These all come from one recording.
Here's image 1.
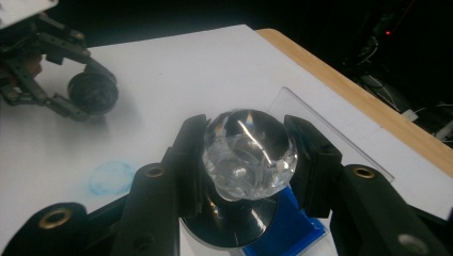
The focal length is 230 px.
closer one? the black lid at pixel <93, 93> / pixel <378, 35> the black lid at pixel <93, 93>
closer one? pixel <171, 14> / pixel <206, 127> pixel <206, 127>
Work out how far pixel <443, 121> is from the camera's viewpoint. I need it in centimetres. approximately 139.5 cm
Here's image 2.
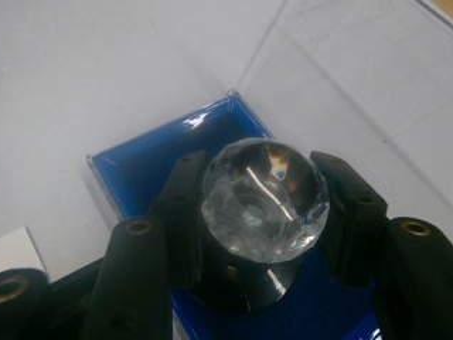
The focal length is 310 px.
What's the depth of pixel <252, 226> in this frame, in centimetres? approximately 8.6 cm
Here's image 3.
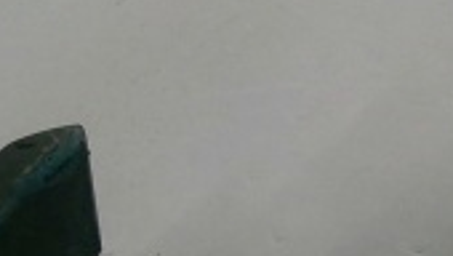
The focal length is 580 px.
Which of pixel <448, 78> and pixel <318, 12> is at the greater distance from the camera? pixel <318, 12>
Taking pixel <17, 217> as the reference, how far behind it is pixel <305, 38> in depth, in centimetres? approximately 11.5 cm
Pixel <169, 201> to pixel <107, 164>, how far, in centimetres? approximately 2.7 cm
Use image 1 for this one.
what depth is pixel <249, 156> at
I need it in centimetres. approximately 8.6 cm
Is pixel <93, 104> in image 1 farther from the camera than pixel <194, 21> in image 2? yes
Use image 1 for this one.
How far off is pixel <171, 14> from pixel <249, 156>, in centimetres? approximately 69.8 cm
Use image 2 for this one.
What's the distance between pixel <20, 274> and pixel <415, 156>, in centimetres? approximately 20.6 cm
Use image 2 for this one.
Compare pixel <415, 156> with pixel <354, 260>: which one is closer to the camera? pixel <354, 260>
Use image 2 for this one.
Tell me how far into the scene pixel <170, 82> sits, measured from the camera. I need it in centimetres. approximately 19.3 cm
